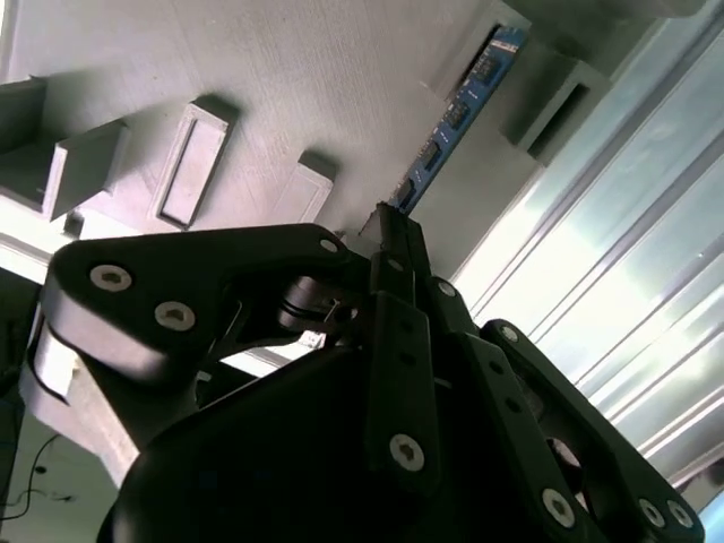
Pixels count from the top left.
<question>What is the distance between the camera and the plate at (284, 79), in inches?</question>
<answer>6.9in.</answer>
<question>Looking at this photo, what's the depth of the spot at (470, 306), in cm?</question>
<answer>23.4cm.</answer>
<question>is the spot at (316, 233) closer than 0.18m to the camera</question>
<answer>Yes.</answer>
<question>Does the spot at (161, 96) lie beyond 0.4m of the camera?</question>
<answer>No.</answer>
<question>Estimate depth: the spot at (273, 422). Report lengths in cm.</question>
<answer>6.9cm.</answer>
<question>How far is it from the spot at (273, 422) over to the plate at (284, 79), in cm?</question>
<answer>14.6cm.</answer>
